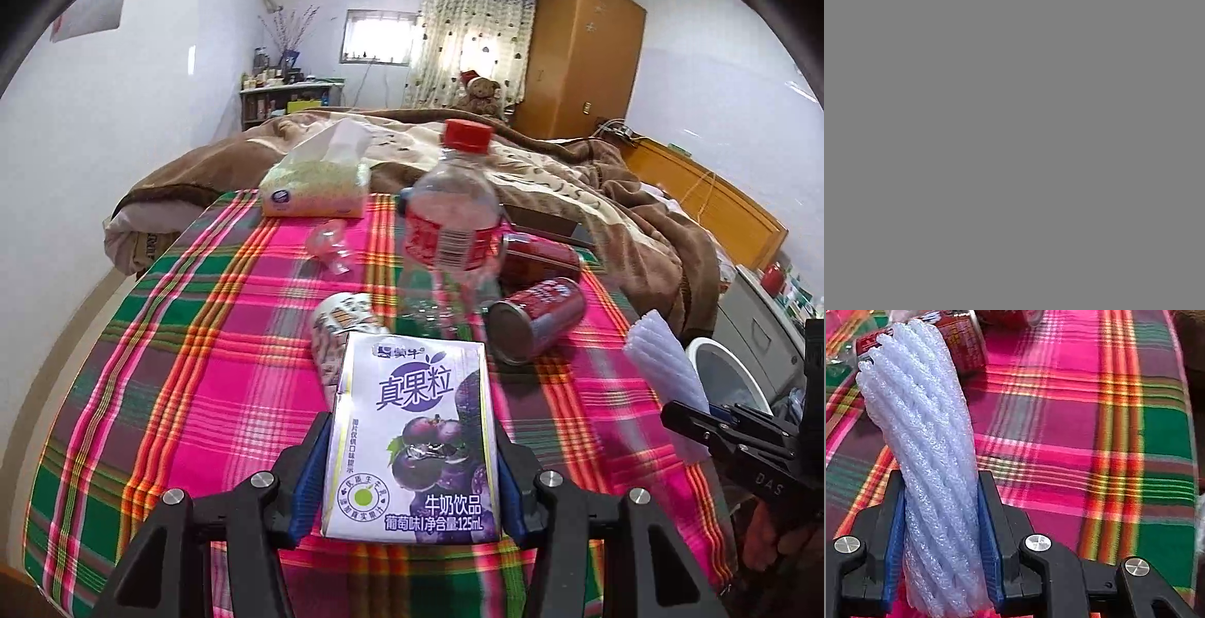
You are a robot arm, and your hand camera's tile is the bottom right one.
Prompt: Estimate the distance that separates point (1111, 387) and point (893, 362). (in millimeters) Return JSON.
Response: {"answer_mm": 151}

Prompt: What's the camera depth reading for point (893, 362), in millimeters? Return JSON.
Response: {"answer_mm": 111}

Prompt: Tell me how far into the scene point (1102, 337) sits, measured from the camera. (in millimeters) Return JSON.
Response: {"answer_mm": 243}

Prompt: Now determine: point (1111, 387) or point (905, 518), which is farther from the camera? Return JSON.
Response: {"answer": "point (1111, 387)"}

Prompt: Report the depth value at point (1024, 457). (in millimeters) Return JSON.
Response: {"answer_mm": 189}

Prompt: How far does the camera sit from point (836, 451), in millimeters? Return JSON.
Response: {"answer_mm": 200}

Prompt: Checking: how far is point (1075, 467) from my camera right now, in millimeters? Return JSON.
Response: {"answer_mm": 183}

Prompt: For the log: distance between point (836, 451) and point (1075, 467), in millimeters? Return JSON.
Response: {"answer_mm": 153}

